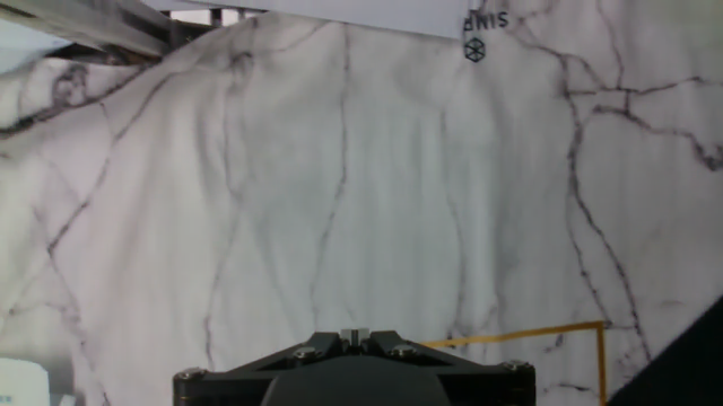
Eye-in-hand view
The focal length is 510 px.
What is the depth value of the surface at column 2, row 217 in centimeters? 40.6
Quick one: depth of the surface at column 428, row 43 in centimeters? 39.1
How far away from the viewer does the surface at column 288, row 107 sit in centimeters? 39.6
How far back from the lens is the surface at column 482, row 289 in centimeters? 40.8
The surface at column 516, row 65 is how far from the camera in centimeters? 39.3
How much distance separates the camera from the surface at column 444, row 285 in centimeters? 40.8
